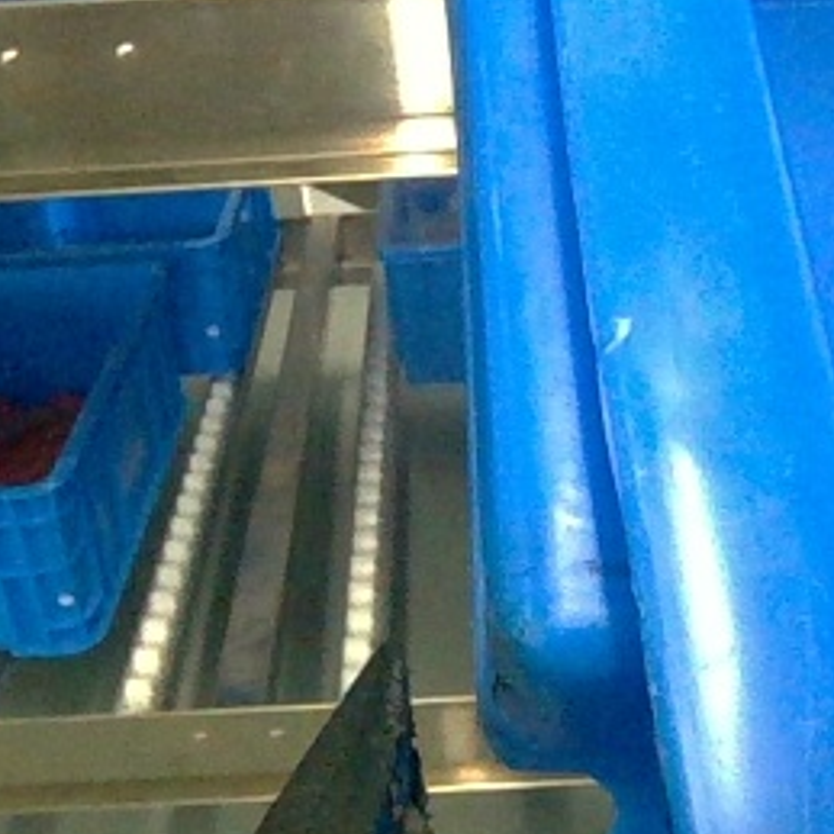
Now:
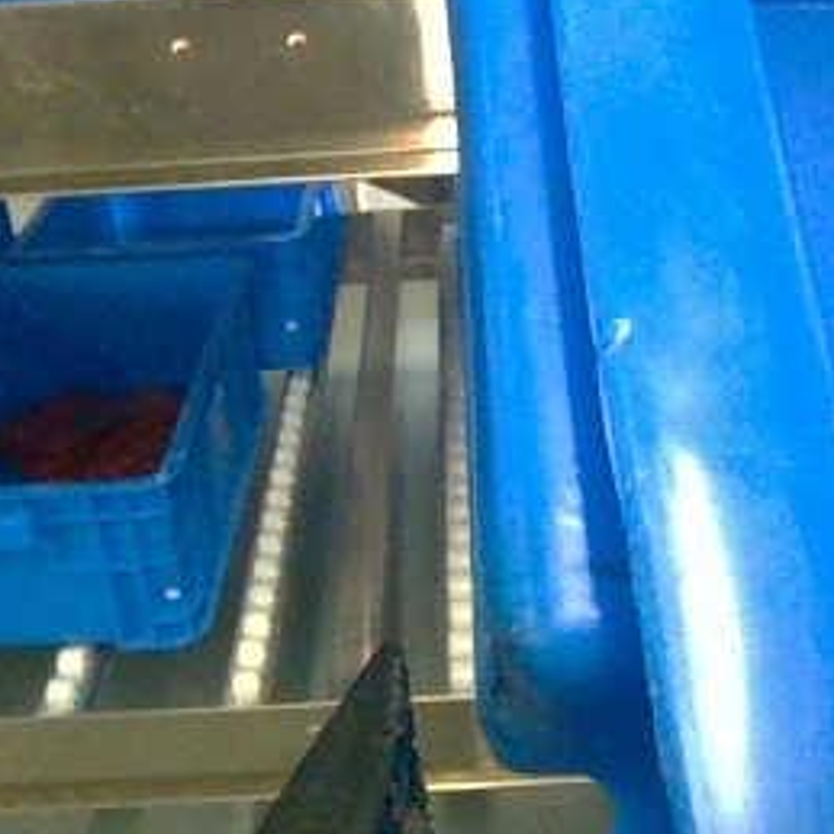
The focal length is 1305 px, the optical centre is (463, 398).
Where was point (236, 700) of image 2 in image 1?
[129, 707]
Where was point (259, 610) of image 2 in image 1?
[158, 616]
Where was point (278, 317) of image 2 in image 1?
[199, 322]
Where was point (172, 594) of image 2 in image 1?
[65, 600]
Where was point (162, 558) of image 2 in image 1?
[54, 565]
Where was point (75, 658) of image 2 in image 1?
out of view
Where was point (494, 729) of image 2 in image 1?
on the gripper
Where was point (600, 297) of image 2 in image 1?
moved
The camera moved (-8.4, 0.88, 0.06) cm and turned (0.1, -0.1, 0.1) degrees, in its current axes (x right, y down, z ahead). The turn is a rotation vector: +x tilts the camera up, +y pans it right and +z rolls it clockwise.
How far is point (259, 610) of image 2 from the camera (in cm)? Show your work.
In image 1: (158, 616)
Lens distortion: small
Corrected for the turn = (158, 616) rotated by (-0.1, 0.1, -0.1) degrees = (161, 619)
Shift in x = 161 - 259 = -98 px
Pixels from centre = 161 - 463 = -302 px
Depth = (focal length × move right - pixels from centre × move ahead) / shift = (1305 × (-8.4) - (-302) × 0.06) / (-98) = (-10962 - (-18.12)) / (-98) = -10943.88 / (-98) = 111.7 cm
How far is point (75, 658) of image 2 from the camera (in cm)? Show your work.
In image 1: out of view, so can't triangulate
Estimated depth ≈ 106.1 cm
